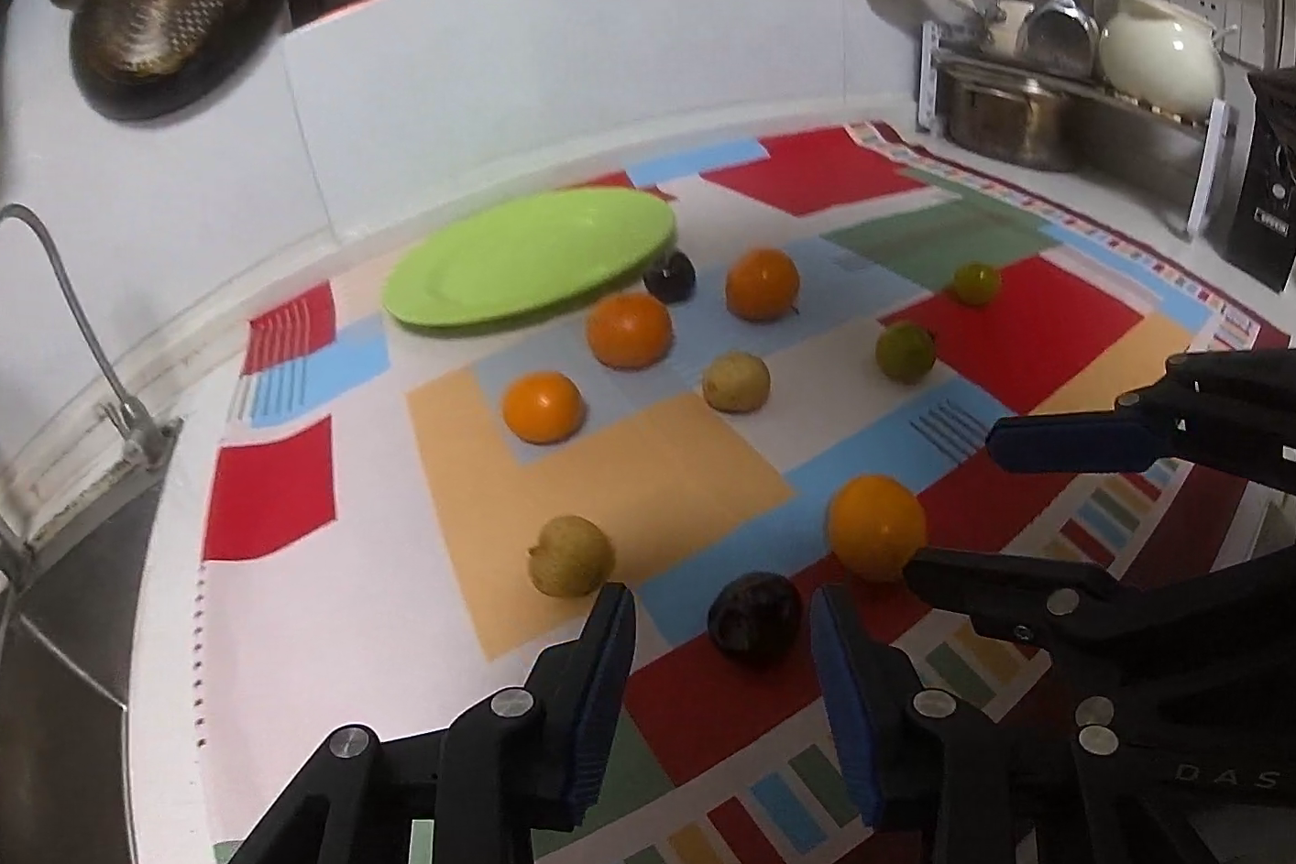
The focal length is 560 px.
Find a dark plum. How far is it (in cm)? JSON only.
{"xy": [757, 628], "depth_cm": 15.2}
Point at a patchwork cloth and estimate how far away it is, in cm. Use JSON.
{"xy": [693, 475], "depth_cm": 22.0}
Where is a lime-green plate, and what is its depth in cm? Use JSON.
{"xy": [532, 260], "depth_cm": 37.7}
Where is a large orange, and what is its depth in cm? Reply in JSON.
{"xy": [876, 537], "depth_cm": 16.6}
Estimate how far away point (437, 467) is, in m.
0.233
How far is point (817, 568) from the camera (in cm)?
18.6
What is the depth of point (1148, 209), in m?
0.486
